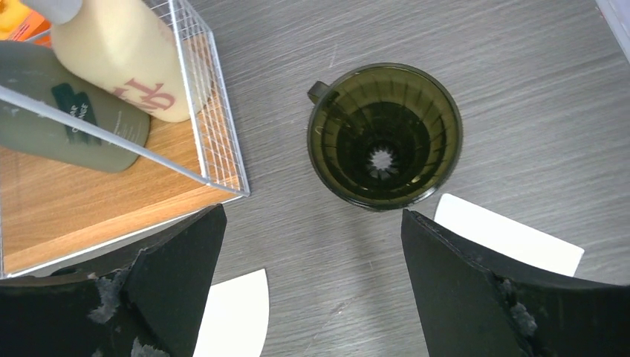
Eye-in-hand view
Query: Where would the dark green dripper be in the camera's coordinate system (x right, y down, z forward)? Give x, y, z in centimetres.
Result: (5.8, -3.8, 28.5)
Query: Please determine the vector pointing from the gripper's fingertips to the white coffee filter, with components in centimetres along the camera axes (x right, y down, z forward).
Result: (-7.1, 10.5, 15.5)
